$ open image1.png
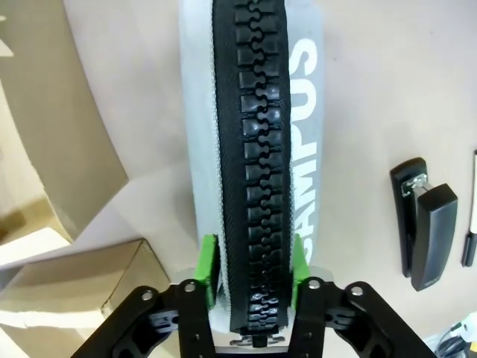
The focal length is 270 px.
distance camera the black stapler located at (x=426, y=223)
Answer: about 15.0 centimetres
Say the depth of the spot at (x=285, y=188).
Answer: about 9.8 centimetres
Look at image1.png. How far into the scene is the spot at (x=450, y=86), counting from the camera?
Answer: about 15.9 centimetres
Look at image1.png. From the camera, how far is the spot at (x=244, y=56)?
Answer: about 8.4 centimetres
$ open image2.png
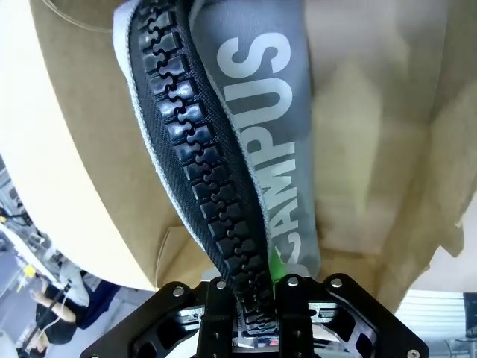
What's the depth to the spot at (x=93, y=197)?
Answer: about 15.1 centimetres
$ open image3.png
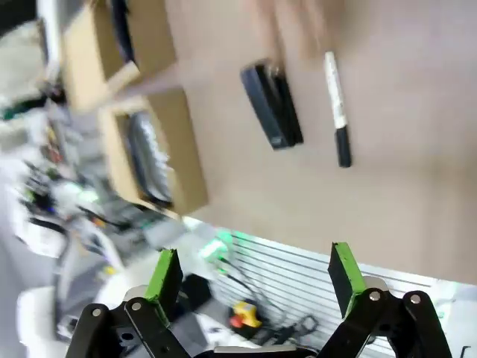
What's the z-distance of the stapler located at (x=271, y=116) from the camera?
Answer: about 32.4 centimetres
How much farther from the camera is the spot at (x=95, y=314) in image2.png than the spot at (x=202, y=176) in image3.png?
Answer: 158.2 centimetres
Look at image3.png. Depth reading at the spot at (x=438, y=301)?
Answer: about 36.5 centimetres
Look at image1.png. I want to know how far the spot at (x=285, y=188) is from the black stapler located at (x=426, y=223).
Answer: about 12.3 centimetres
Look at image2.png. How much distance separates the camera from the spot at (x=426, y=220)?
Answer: about 12.1 centimetres
